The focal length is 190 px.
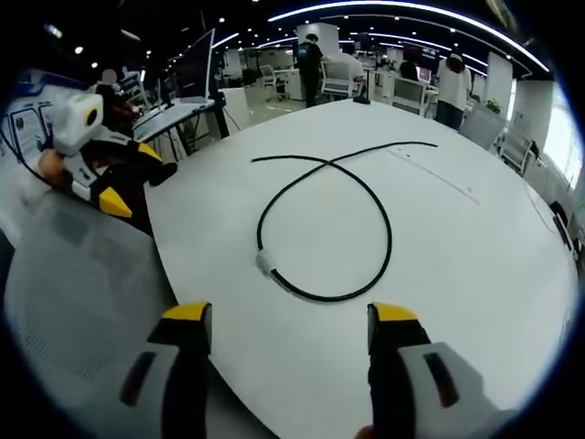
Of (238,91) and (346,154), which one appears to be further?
(238,91)

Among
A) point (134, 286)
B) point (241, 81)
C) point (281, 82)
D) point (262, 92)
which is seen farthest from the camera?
point (241, 81)

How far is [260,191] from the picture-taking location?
0.368 m

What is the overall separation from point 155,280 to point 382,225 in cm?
37.9

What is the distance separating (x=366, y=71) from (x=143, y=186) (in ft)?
11.699

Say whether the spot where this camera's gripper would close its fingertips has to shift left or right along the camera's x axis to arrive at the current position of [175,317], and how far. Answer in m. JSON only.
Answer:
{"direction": "left", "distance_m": 0.061}

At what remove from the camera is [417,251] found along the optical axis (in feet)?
0.807

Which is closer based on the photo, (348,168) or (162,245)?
(162,245)

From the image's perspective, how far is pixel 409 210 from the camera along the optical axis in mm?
302

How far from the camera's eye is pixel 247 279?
0.243m

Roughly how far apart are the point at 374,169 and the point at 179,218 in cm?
42.7

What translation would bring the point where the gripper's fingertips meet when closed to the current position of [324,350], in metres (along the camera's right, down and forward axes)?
(0.031, 0.080, 0.048)

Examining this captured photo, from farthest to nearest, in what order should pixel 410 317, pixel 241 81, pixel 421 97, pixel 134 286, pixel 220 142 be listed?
pixel 241 81, pixel 421 97, pixel 220 142, pixel 134 286, pixel 410 317

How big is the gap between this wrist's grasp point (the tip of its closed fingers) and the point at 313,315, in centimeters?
9.5

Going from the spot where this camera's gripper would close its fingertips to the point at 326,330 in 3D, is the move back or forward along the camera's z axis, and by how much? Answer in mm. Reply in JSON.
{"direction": "forward", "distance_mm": 65}

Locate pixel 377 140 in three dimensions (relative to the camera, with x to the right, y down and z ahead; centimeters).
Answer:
(25.6, -24.0, 50.1)

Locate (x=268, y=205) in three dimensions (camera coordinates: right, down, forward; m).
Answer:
(-0.042, -0.027, 0.331)

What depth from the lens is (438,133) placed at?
0.584 meters

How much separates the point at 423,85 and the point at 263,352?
2.685m

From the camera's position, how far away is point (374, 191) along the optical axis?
344mm

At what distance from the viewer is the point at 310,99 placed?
303.4cm

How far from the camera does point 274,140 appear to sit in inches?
20.86

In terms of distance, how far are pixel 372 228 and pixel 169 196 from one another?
44.3 centimetres

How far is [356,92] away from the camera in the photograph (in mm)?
2244

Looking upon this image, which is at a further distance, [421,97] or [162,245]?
[421,97]

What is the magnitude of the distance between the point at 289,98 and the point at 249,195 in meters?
4.332

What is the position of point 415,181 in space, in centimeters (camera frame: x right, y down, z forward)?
(27.3, -8.7, 35.9)
